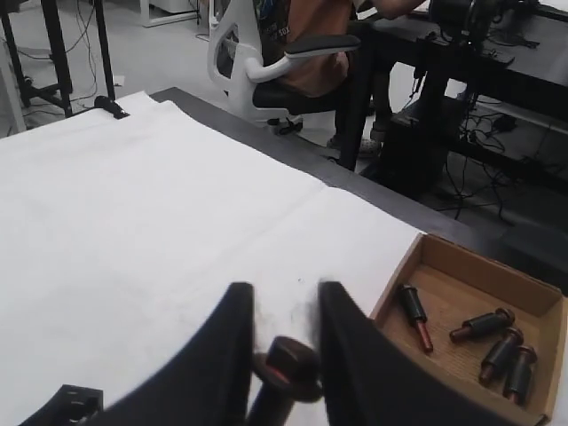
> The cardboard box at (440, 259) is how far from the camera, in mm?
It's roughly 498 mm from the lens.
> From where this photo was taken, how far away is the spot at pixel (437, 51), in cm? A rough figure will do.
123 cm.
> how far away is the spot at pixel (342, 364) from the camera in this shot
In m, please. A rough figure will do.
0.09 m or so.
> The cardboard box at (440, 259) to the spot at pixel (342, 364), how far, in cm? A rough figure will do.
Just about 45 cm.
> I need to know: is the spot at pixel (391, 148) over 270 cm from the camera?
No.
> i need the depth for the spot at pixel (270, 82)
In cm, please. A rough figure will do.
158 cm.
